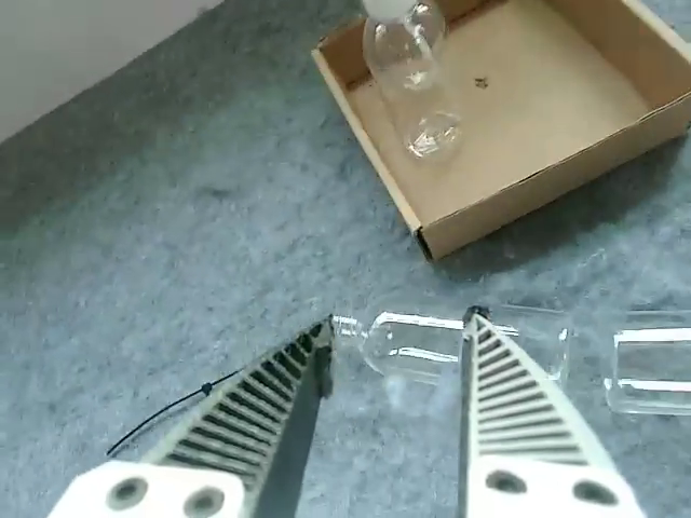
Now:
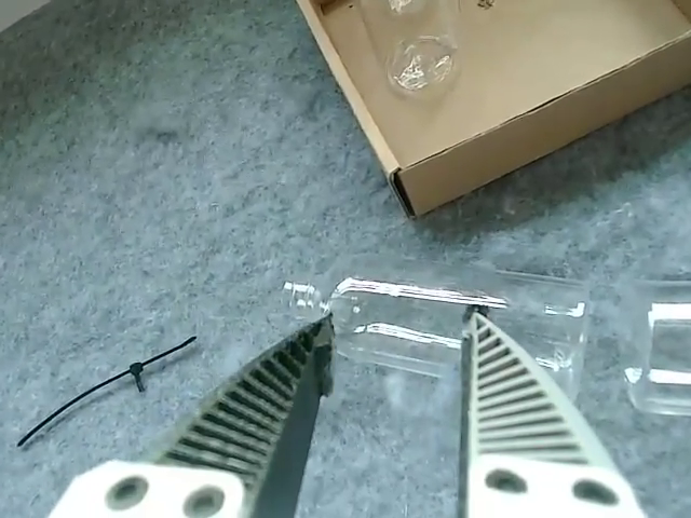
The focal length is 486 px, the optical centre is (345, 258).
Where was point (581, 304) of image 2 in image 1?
[565, 330]
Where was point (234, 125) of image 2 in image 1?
[278, 185]
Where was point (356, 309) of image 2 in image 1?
[390, 336]
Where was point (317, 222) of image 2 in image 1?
[353, 265]
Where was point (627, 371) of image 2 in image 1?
[605, 381]
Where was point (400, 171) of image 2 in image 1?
[421, 228]
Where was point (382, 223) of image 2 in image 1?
[406, 266]
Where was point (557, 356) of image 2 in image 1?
[550, 371]
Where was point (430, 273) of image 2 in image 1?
[447, 307]
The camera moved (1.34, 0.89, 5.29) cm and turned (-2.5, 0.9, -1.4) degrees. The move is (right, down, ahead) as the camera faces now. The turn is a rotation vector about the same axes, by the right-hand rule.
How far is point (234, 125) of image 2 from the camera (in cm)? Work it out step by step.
In image 1: (278, 185)
Lens distortion: small
With the camera's turn undone = (278, 185) rotated by (2.5, -0.9, 1.4) degrees = (272, 161)
Shift in x = 272 - 234 = 38 px
Pixels from centre = 272 - 345 = -73 px
Depth = (focal length × move right - pixels from centre × move ahead) / shift = (486 × 1.34 - (-73) × 5.29) / 38 = (651.24 - (-386.17)) / 38 = 1037.41 / 38 = 27.3 cm
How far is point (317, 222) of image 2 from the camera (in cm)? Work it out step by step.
In image 1: (353, 265)
Lens distortion: small
With the camera's turn undone = (353, 265) rotated by (2.5, -0.9, 1.4) degrees = (345, 244)
Shift in x = 345 - 317 = 28 px
Pixels from centre = 345 - 345 = 0 px
Depth = (focal length × move right - pixels from centre × move ahead) / shift = (486 × 1.34 - 0 × 5.29) / 28 = (651.24 - 0) / 28 = 651.24 / 28 = 23.3 cm
